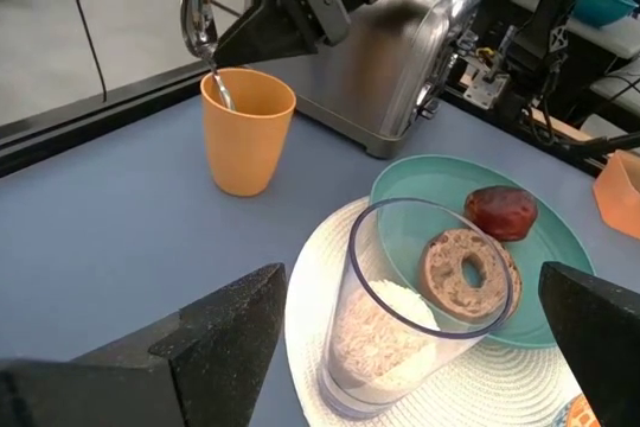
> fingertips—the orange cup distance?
10.3 in
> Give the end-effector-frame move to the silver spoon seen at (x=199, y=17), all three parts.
5.7 in to the left, then 3.9 in up, then 8.9 in forward
